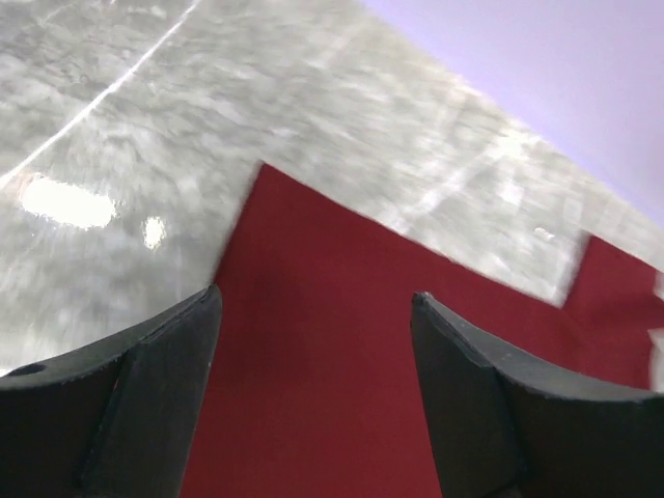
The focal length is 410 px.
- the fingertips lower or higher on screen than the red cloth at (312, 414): higher
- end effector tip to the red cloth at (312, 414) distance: 19 centimetres
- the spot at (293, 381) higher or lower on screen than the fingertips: lower
